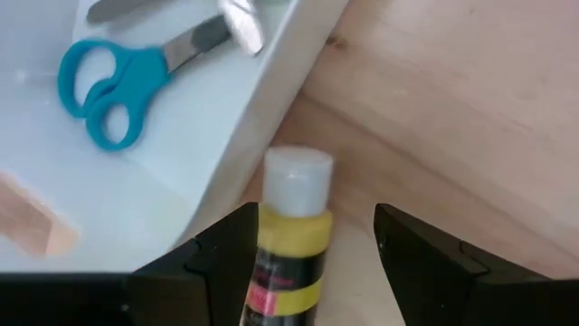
**Quick check: width of the white cap?**
25 millimeters.

**how far apart the white cap @ (x=298, y=166) and the yellow bottle @ (x=294, y=214)**
19 millimeters.

